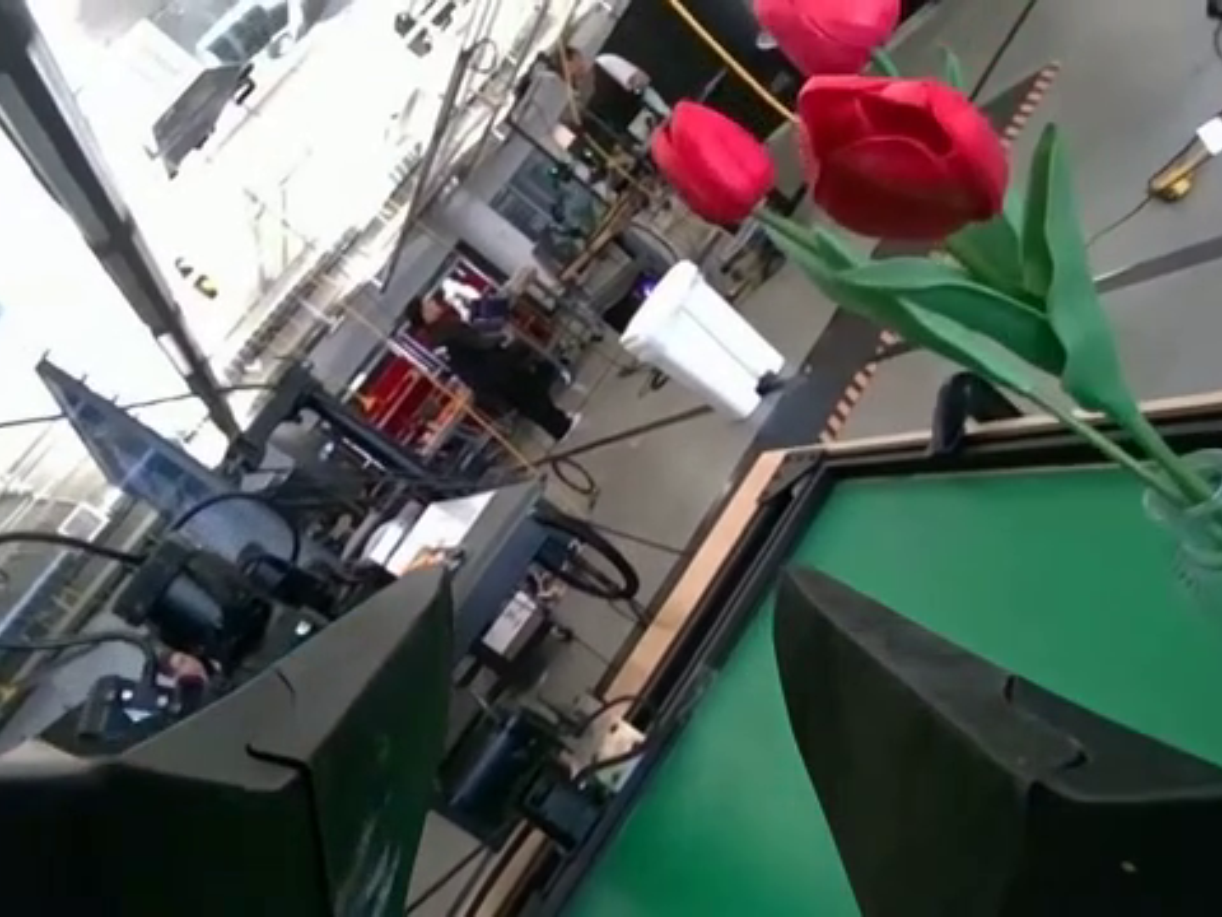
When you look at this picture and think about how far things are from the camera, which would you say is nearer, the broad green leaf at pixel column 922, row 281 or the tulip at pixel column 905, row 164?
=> tulip
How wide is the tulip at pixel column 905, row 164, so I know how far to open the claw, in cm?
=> 3.6
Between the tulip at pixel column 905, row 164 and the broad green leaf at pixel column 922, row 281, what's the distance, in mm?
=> 44
